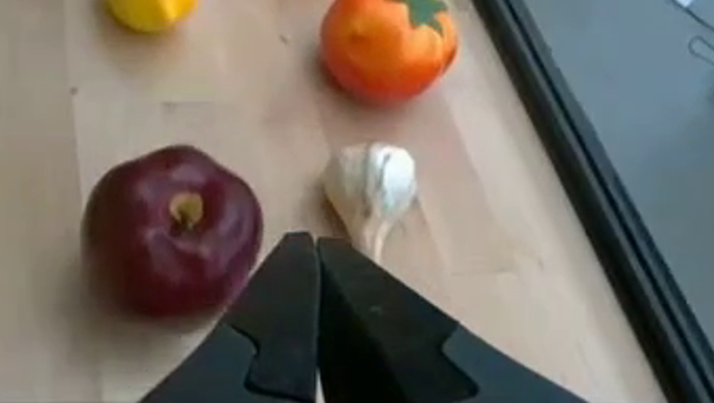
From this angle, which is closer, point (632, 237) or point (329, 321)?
point (329, 321)

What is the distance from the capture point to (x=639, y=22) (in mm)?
2378

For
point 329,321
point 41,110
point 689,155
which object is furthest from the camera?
point 689,155

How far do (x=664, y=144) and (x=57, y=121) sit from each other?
2022 mm

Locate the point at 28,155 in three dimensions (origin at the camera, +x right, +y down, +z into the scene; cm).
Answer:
(-15.9, -2.2, 31.0)

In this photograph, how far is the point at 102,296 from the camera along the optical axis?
25.4 cm

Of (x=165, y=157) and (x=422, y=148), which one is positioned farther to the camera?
(x=422, y=148)

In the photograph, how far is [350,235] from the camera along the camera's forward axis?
0.357 m

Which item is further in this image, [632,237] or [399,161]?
[632,237]

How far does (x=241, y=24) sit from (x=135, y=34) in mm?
69

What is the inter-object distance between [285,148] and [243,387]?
1.061ft

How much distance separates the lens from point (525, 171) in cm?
45.4

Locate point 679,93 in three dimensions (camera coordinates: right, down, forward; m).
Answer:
(0.981, -0.338, 2.242)

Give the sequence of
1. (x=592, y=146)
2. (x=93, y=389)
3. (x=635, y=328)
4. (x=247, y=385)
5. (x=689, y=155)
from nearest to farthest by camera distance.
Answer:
(x=247, y=385) < (x=93, y=389) < (x=635, y=328) < (x=592, y=146) < (x=689, y=155)

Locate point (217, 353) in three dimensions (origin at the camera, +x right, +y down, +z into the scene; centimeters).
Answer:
(-1.4, 1.5, 6.7)

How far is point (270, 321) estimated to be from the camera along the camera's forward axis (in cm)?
7.5

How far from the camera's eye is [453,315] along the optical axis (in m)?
0.375

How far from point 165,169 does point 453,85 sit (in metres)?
0.266

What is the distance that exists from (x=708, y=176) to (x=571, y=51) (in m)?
0.510

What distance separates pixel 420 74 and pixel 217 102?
116mm

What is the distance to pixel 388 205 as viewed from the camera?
1.141 ft

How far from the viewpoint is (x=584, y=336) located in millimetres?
406

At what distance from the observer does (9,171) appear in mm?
301
